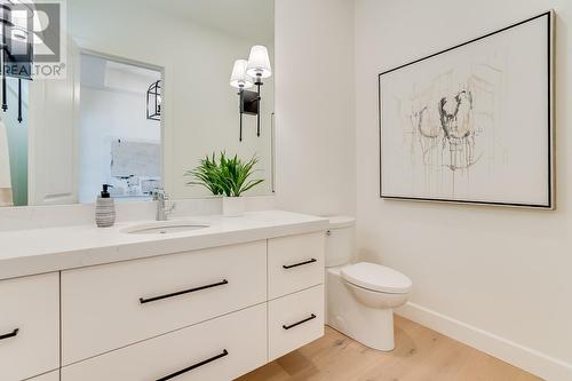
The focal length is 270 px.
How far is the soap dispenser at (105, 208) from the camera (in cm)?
121.9
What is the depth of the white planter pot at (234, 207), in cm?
159.7
